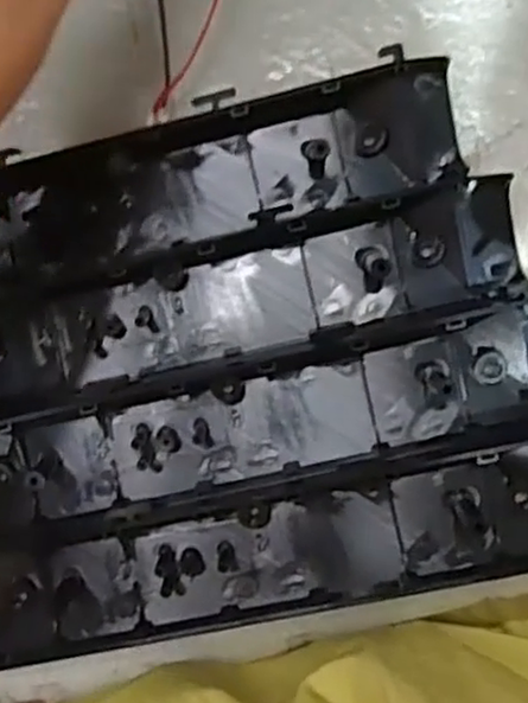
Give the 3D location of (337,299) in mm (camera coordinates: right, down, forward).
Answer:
(30, -21, 336)

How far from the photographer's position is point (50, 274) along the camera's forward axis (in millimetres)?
337

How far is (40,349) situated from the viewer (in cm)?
34.1

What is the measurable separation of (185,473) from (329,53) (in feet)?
0.619

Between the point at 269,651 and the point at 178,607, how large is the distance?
0.043 meters

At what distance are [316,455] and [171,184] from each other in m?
0.131

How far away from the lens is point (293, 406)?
1.099 feet

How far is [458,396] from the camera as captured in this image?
0.330 m

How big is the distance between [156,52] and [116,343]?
0.421 ft

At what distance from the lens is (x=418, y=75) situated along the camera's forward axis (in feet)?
1.080

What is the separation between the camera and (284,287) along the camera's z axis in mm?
339

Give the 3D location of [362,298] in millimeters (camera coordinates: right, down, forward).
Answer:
(40, -22, 337)

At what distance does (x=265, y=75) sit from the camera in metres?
0.348

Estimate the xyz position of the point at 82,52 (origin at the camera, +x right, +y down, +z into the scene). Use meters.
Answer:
(-0.080, -0.131, 0.349)

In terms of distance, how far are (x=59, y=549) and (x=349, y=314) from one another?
159mm

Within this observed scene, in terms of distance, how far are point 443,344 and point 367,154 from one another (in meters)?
0.085

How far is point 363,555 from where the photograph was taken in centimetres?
32.6

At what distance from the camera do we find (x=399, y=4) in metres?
0.346
